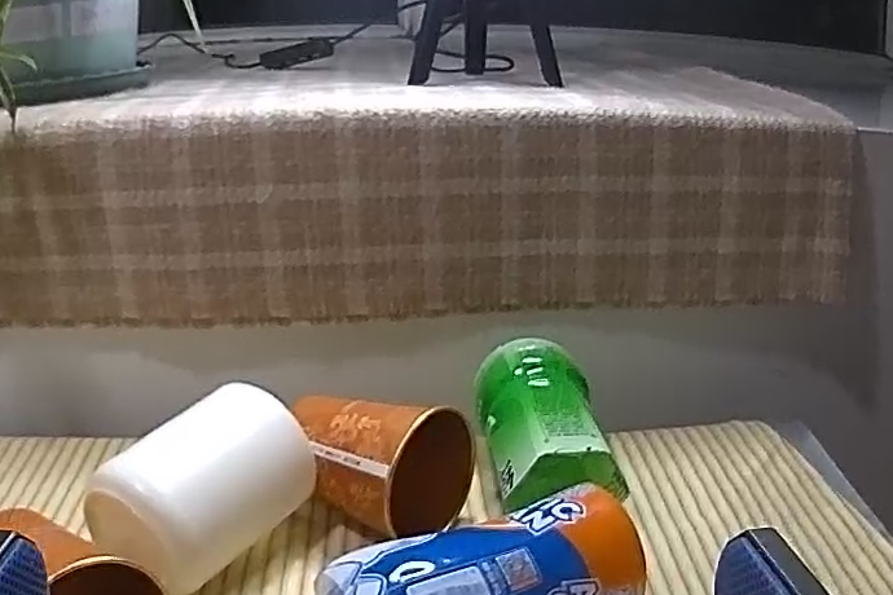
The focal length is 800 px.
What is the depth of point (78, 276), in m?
0.480
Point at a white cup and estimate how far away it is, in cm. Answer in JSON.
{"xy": [205, 499], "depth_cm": 33.1}
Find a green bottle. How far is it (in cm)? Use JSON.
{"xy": [548, 422], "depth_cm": 38.5}
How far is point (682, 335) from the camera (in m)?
0.511
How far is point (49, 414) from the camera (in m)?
0.517
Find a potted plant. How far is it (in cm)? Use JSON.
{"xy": [75, 14], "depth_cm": 53.9}
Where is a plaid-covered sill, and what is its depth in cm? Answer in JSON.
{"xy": [269, 208], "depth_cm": 46.6}
